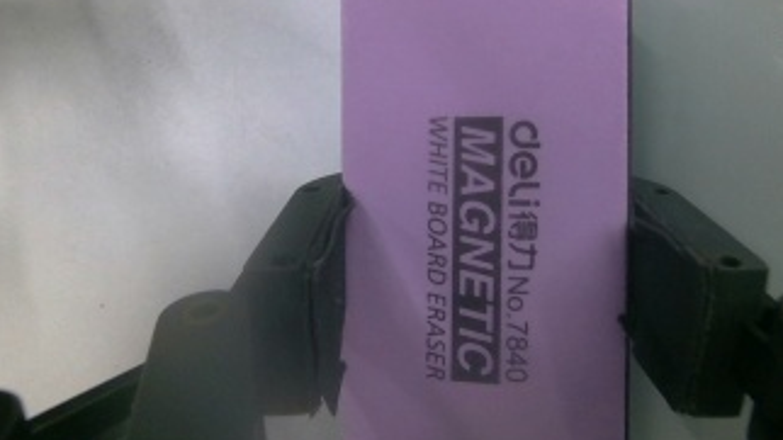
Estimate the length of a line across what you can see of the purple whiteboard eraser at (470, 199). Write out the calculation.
True size: about 4.2 cm
Opposite edges: (357, 199), (627, 201)
Size in the image = sqrt((627 - 357)^2 + (201 - 199)^2) = 270 px
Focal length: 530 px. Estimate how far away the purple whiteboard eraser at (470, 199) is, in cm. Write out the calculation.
Distance = focal length * true size / size in the image = 530 * 4.2 / 270 = 8.2 cm
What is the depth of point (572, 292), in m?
0.078
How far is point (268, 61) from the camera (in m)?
0.219
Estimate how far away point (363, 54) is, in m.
0.086
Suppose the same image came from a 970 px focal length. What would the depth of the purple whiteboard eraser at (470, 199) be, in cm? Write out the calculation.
Distance = focal length * true size / size in the image = 970 * 4.2 / 270 = 15.1 cm
